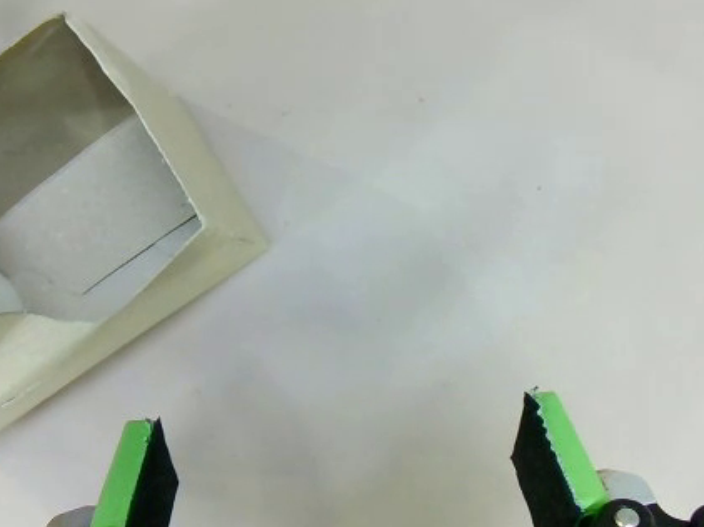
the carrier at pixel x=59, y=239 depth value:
25.3 cm
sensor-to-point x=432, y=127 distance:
24.5 cm
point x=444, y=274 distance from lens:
24.1 cm
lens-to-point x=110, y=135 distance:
25.5 cm
